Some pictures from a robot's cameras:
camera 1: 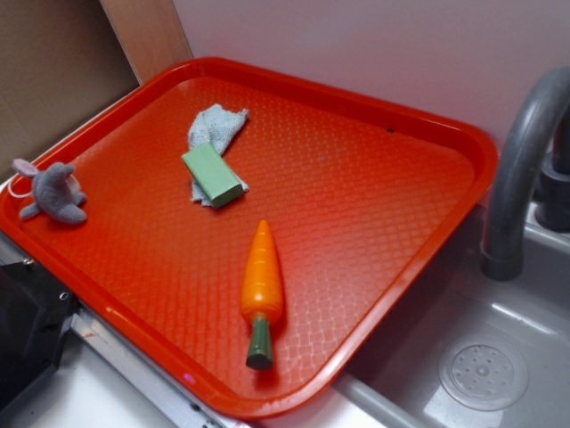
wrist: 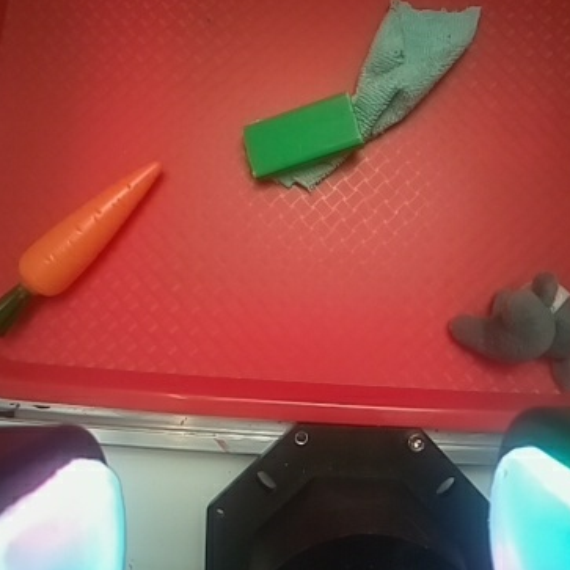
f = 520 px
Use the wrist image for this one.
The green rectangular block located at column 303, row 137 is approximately 3.2 cm in width.
